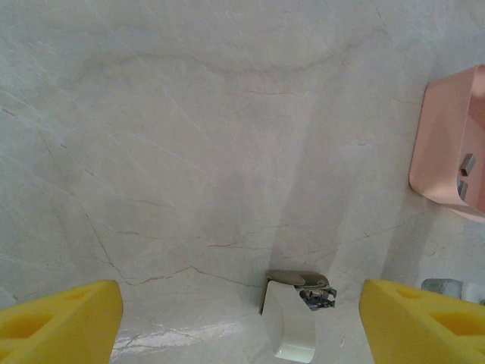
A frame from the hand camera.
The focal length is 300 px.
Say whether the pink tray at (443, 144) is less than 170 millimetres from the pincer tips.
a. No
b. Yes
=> a
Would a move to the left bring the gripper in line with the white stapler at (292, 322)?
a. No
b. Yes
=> a
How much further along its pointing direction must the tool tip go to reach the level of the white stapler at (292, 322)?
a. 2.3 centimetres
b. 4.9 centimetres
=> a
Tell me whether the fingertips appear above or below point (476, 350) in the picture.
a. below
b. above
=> b
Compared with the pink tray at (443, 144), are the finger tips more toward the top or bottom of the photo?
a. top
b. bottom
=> b
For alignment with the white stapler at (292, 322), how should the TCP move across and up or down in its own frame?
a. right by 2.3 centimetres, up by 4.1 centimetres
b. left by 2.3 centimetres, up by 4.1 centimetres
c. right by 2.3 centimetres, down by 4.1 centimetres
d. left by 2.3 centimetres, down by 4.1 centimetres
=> c
